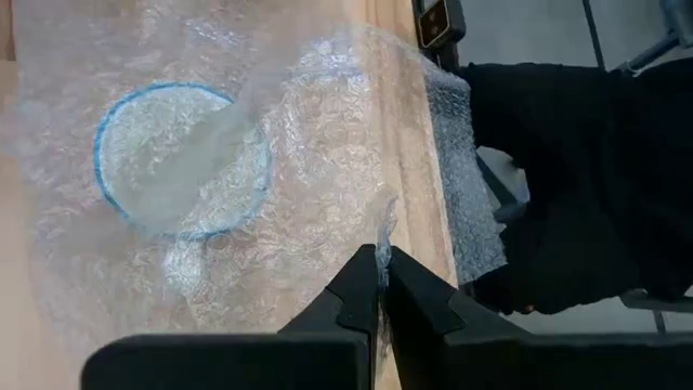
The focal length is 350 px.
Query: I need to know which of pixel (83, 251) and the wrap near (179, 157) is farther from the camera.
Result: pixel (83, 251)
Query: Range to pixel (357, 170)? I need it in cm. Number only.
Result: 34.5
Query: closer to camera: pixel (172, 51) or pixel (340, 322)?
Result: pixel (340, 322)
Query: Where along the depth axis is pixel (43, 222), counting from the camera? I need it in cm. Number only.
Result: 22.9
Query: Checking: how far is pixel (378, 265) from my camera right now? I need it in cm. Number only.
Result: 8.8
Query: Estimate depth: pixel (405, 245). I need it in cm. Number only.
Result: 35.3
